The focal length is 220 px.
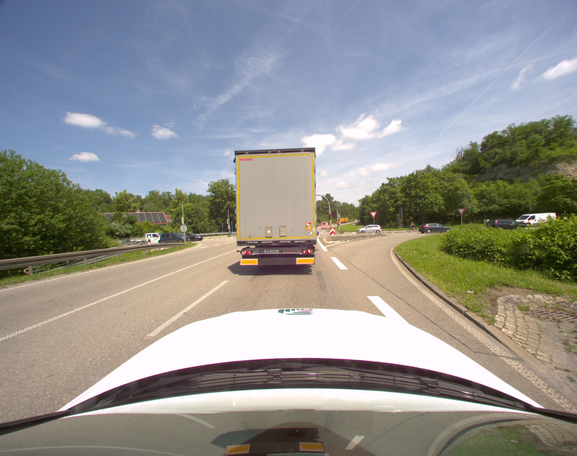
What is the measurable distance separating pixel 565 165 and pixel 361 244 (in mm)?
110160

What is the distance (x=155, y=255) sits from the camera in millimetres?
13241

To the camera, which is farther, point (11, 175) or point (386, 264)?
point (11, 175)

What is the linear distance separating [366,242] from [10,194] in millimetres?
26252

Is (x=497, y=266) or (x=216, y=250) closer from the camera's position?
(x=497, y=266)

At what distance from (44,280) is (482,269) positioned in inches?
517

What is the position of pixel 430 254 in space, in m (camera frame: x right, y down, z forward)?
(5.57, 1.10, 8.72)

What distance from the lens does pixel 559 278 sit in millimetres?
4886

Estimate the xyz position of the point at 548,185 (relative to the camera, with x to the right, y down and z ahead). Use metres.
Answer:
(53.50, -8.53, 45.16)

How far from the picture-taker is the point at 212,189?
177 feet

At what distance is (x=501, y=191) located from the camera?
5720cm

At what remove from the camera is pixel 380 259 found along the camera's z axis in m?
9.63

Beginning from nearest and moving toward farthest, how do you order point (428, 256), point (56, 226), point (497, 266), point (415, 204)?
1. point (497, 266)
2. point (428, 256)
3. point (56, 226)
4. point (415, 204)

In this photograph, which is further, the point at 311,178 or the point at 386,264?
the point at 386,264

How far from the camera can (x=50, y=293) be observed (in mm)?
5493

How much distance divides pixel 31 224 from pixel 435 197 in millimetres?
56282

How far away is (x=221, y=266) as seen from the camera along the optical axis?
877 cm

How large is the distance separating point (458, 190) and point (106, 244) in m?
60.2

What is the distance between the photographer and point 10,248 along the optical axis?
513 inches

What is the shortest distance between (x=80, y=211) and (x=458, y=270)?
2326 cm

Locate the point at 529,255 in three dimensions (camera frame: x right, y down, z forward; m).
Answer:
(6.05, 0.73, 5.52)

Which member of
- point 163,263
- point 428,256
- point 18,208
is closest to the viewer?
point 428,256

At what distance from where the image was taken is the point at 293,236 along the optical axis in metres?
7.04
